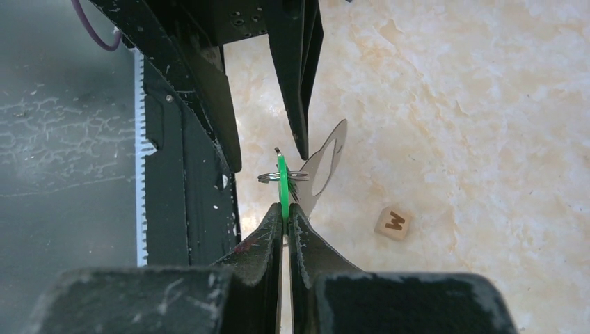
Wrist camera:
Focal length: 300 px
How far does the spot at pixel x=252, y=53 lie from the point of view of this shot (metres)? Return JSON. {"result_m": 0.436}
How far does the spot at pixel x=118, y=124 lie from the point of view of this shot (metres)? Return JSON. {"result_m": 0.418}
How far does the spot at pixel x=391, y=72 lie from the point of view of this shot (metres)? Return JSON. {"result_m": 0.413}
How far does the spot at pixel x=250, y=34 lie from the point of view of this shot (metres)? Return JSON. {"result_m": 0.175}
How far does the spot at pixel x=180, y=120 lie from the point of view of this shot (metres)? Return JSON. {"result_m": 0.412}
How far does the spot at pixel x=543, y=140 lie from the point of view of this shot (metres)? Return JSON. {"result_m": 0.376}
